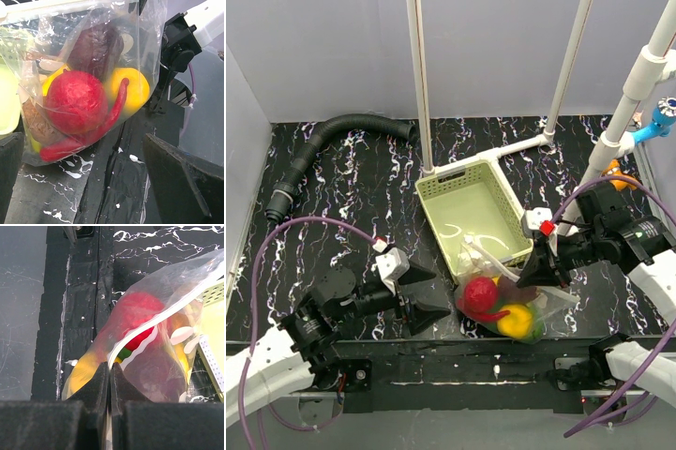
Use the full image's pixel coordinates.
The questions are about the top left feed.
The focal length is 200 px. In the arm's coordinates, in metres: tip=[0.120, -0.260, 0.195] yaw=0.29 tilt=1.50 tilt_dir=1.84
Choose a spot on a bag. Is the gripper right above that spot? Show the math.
Bag: pixel (78, 79)
Going straight down, the gripper lands at: (51, 197)
Offset right in the image ≈ 0.000 m
Offset up in the image ≈ 0.080 m
Image right, in the arm's axes = (cos(yaw), sin(yaw)) = (cos(0.29), sin(0.29)) = (0.958, 0.286)
Image up, in the arm's axes = (-sin(yaw), cos(yaw)) = (-0.286, 0.958)
Move = offset right * image right + offset up * image up = 0.000 * (0.958, 0.286) + 0.080 * (-0.286, 0.958) = (-0.023, 0.077) m
New position = tip + move = (0.120, -0.260) + (-0.023, 0.077) = (0.097, -0.183) m
Distance to move = sqrt((-0.023)^2 + 0.077^2) = 0.080 m
Lined up (within 0.02 m)? 0.080 >= 0.02, so no
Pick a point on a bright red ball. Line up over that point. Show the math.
Bright red ball: pixel (76, 101)
Going straight down, the gripper lands at: (51, 197)
Offset right in the image ≈ 0.002 m
Offset up in the image ≈ 0.061 m
Image right, in the arm's axes = (cos(yaw), sin(yaw)) = (cos(0.29), sin(0.29)) = (0.958, 0.286)
Image up, in the arm's axes = (-sin(yaw), cos(yaw)) = (-0.286, 0.958)
Move = offset right * image right + offset up * image up = 0.002 * (0.958, 0.286) + 0.061 * (-0.286, 0.958) = (-0.016, 0.059) m
New position = tip + move = (0.120, -0.260) + (-0.016, 0.059) = (0.104, -0.201) m
Distance to move = sqrt((-0.016)^2 + 0.059^2) = 0.061 m
Lined up to begin with (within 0.02 m)? 0.061 >= 0.02, so no
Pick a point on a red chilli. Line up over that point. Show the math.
Red chilli: pixel (87, 137)
Going straight down, the gripper lands at: (51, 197)
Offset right in the image ≈ 0.025 m
Offset up in the image ≈ 0.045 m
Image right, in the arm's axes = (cos(yaw), sin(yaw)) = (cos(0.29), sin(0.29)) = (0.958, 0.286)
Image up, in the arm's axes = (-sin(yaw), cos(yaw)) = (-0.286, 0.958)
Move = offset right * image right + offset up * image up = 0.025 * (0.958, 0.286) + 0.045 * (-0.286, 0.958) = (0.011, 0.050) m
New position = tip + move = (0.120, -0.260) + (0.011, 0.050) = (0.131, -0.210) m
Distance to move = sqrt(0.011^2 + 0.050^2) = 0.051 m
Lined up to begin with (within 0.02 m)? 0.051 >= 0.02, so no
